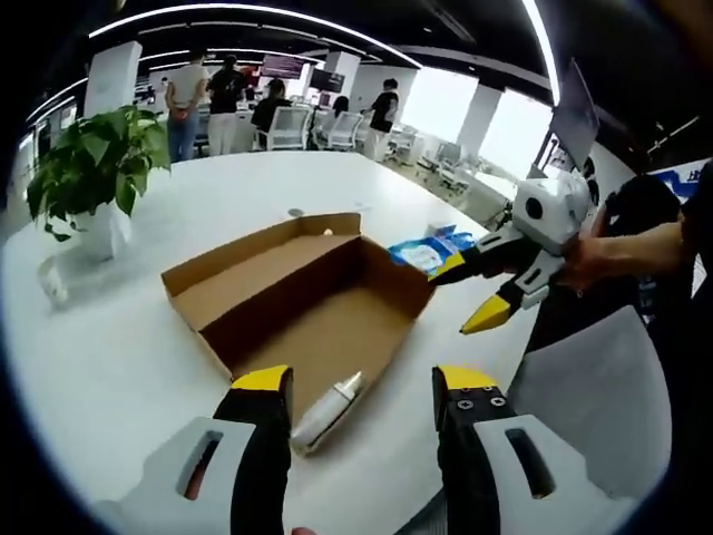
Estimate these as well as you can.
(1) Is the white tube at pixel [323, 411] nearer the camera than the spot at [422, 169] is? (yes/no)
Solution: Yes.
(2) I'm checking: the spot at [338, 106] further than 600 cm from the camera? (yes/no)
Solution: No.
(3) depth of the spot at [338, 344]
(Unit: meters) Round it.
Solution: About 0.32 m.
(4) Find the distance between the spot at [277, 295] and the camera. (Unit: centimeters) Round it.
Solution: About 28 cm.
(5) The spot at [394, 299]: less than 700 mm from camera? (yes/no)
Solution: Yes.
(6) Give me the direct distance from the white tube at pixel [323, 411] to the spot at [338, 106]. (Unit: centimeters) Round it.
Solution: About 341 cm.
